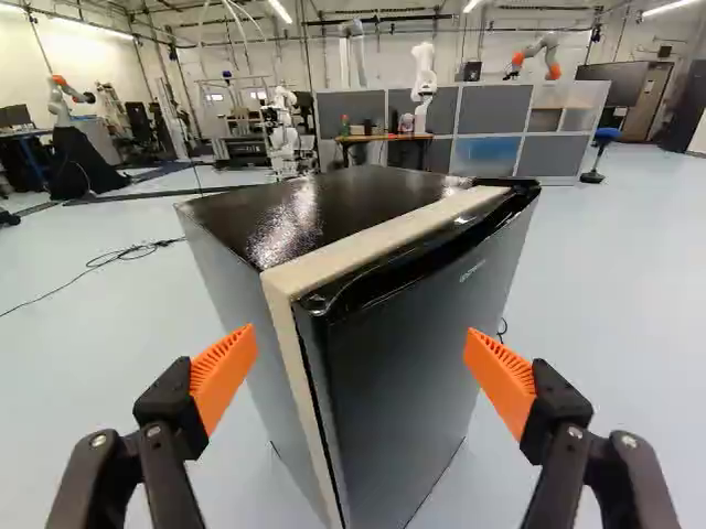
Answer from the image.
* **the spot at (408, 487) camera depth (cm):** 54.2
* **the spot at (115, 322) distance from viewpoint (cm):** 146.9
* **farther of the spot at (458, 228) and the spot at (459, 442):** spot at (459, 442)
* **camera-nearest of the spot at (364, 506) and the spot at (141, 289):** spot at (364, 506)
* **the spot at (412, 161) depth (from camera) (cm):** 333.1
